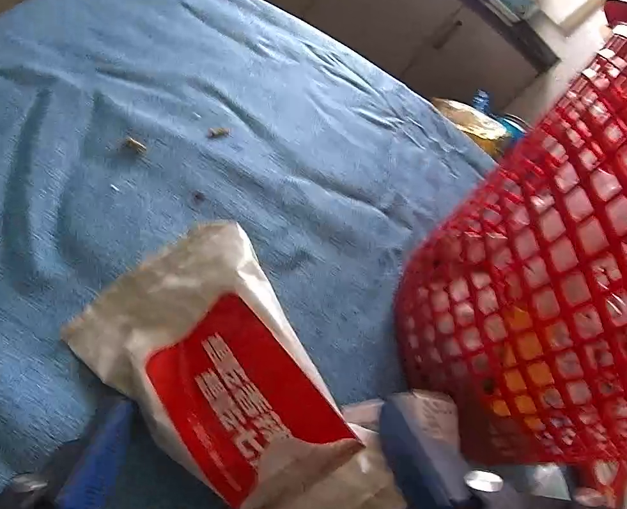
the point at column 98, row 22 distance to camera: 19.7 cm
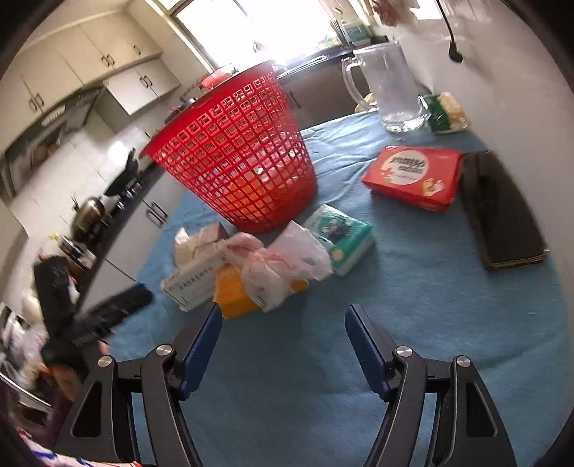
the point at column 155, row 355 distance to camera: 6.8 cm
